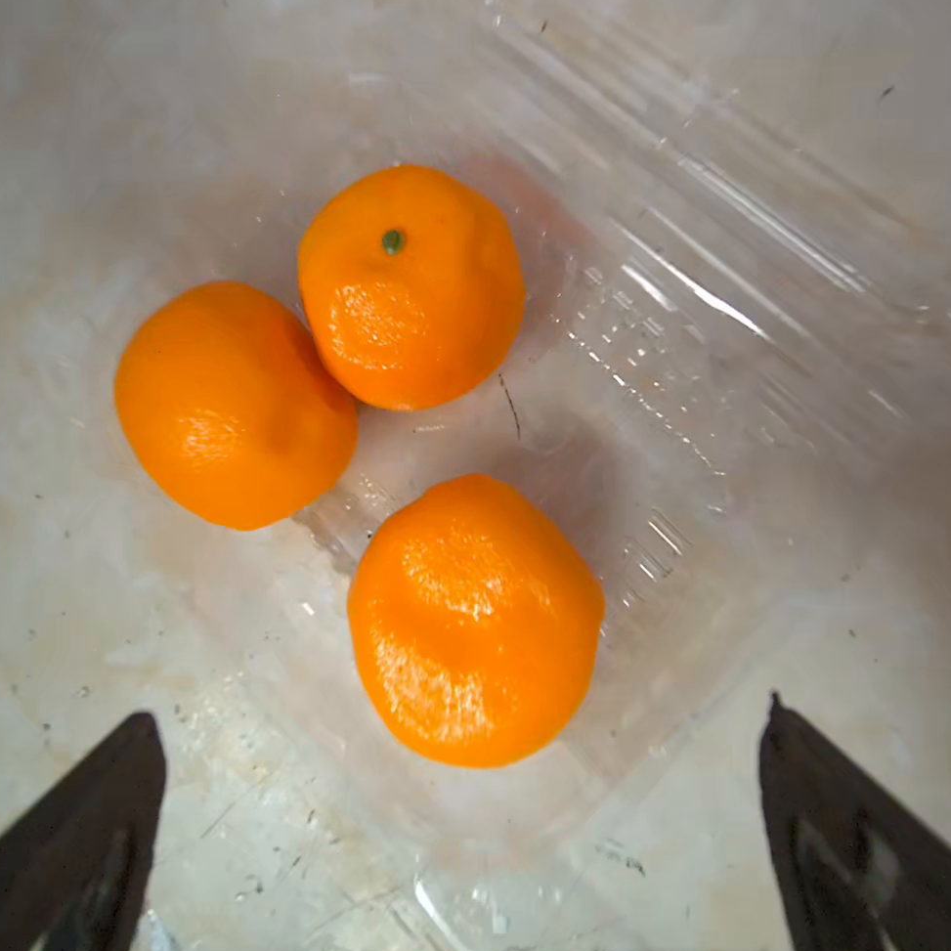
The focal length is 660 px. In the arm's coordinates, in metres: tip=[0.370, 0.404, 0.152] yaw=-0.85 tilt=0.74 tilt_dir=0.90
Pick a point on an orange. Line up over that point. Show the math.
Orange: pixel (474, 602)
Going straight down, the gripper lands at: (503, 676)
Gap right in the image ≈ -0.008 m
Gap up in the image ≈ 0.019 m
Image right, in the arm's axes = (cos(yaw), sin(yaw)) = (cos(-0.85), sin(-0.85)) = (0.660, -0.751)
Image up, in the arm's axes = (-sin(yaw), cos(yaw)) = (0.751, 0.660)
Move = gap right · image right + gap up · image up = -0.008 · (0.660, -0.751) + 0.019 · (0.751, 0.660) = (0.009, 0.019) m
Goal = tip + move = (0.370, 0.404) + (0.009, 0.019) = (0.379, 0.423) m
Distance to move = √(0.009² + 0.019²) = 0.021 m
Lined up before the move (within 0.02 m)? 0.021 ≥ 0.02, so no
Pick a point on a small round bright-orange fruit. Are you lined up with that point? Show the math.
Small round bright-orange fruit: pixel (239, 427)
Going straight down, the gripper lands at: (503, 676)
Gap right in the image ≈ -0.077 m
Gap up in the image ≈ 0.064 m
Image right, in the arm's axes = (cos(yaw), sin(yaw)) = (cos(-0.85), sin(-0.85)) = (0.660, -0.751)
Image up, in the arm's axes = (-sin(yaw), cos(yaw)) = (0.751, 0.660)
Move = gap right · image right + gap up · image up = -0.077 · (0.660, -0.751) + 0.064 · (0.751, 0.660) = (-0.003, 0.100) m
Goal = tip + move = (0.370, 0.404) + (-0.003, 0.100) = (0.367, 0.504) m
Distance to move = √((-0.003)² + 0.100²) = 0.100 m
Lined up (within 0.02 m)? 0.100 ≥ 0.02, so no
